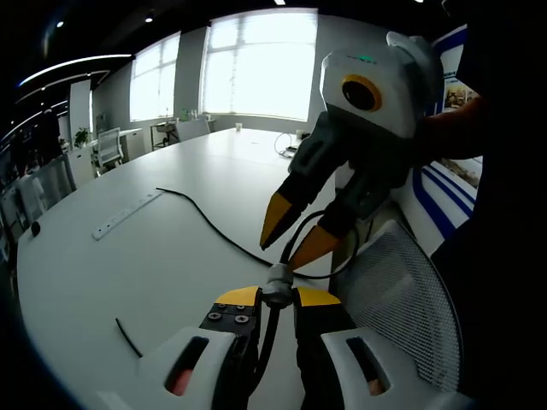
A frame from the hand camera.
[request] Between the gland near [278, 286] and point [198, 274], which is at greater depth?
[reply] point [198, 274]
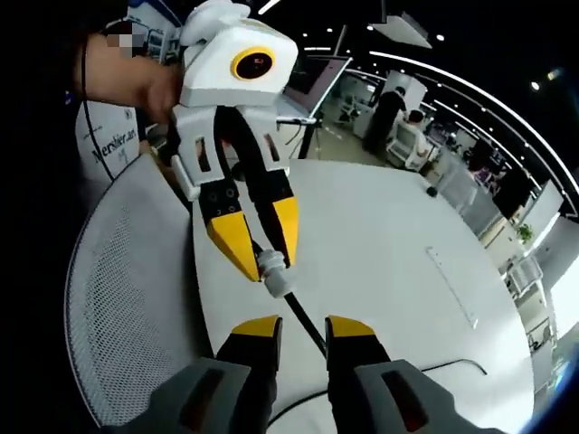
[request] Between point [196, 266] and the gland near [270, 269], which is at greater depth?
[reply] point [196, 266]
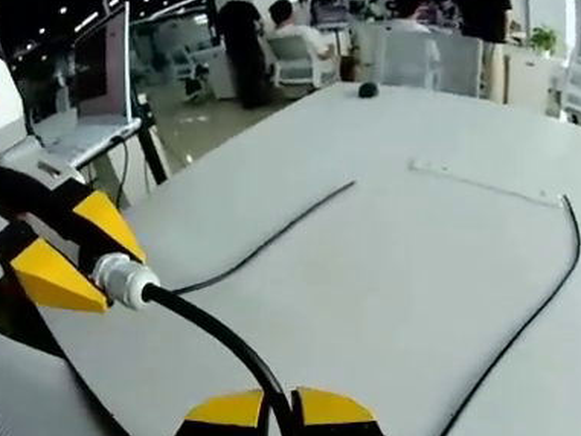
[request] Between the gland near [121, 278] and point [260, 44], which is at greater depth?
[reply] point [260, 44]
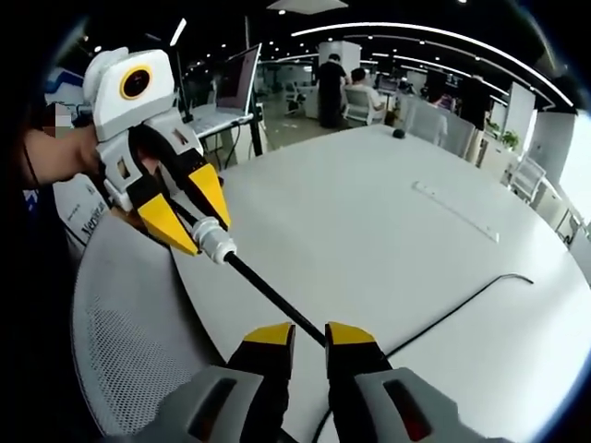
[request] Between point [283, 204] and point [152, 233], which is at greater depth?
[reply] point [283, 204]
